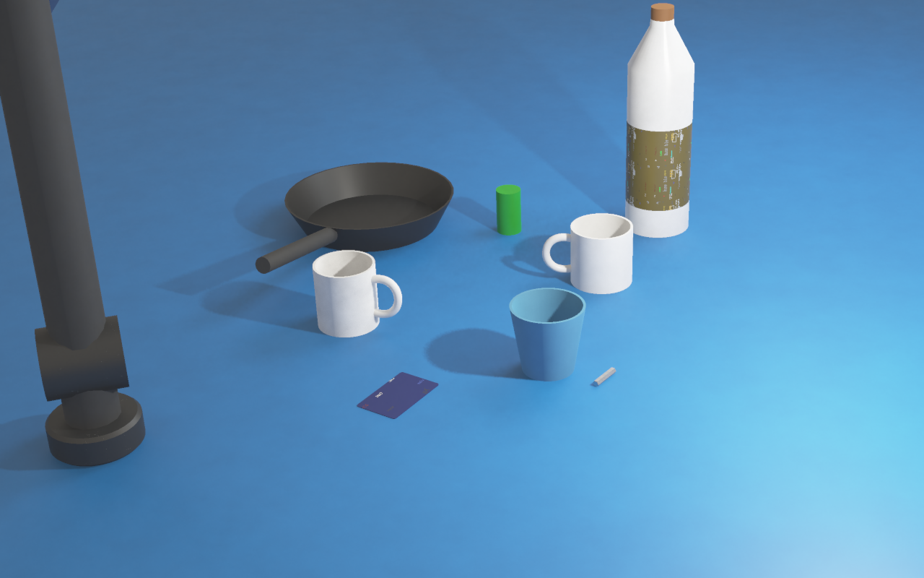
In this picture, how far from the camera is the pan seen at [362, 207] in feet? It's 6.6 feet away.
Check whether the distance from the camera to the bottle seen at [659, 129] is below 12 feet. yep
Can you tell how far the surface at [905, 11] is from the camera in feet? I'd estimate 9.2 feet.
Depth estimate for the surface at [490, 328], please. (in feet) Roughly 5.5 feet.
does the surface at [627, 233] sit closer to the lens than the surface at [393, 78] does yep
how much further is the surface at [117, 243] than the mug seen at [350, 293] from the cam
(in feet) Depth difference is 1.0 feet.
